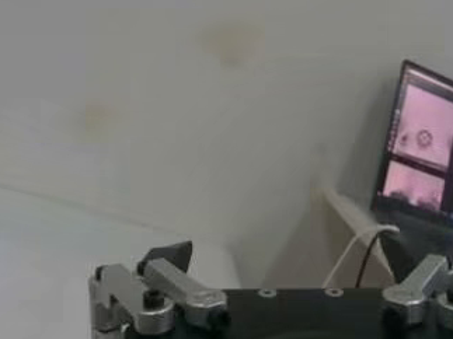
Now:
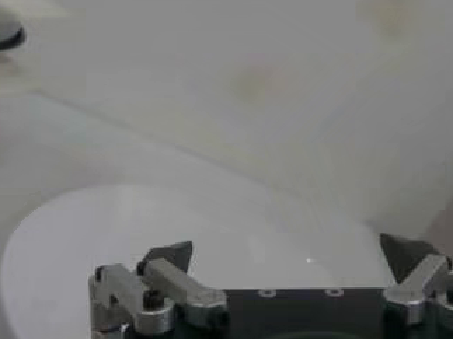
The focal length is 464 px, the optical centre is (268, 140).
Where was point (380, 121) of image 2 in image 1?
[227, 146]
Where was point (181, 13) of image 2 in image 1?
[9, 50]
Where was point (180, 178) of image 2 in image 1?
[9, 223]
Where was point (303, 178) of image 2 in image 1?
[155, 209]
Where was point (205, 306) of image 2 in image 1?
on the gripper
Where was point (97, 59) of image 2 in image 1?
out of view
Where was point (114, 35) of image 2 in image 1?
out of view
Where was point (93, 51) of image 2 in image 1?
out of view
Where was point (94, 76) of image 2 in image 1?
out of view
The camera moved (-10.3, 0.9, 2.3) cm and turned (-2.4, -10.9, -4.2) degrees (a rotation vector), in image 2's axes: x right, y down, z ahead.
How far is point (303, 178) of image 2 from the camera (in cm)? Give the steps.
In image 1: (155, 209)
Lens distortion: small
Without the rotation = (155, 209) rotated by (2.4, 10.9, 4.2) degrees = (242, 183)
Parallax in x = 242 - 303 = -61 px
Pixels from centre = 242 - 268 = -26 px
Depth = (focal length · move right - pixels from centre · move ahead) / parallax = (464 · (-10.3) - (-26) · 2.3) / (-61) = (-4779.2 - (-59.8)) / (-61) = -4719.4 / (-61) = 77.4 cm
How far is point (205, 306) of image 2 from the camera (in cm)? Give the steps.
In image 1: it moves with the camera, so can't triangulate
Depth by eye ≈ 14.7 cm
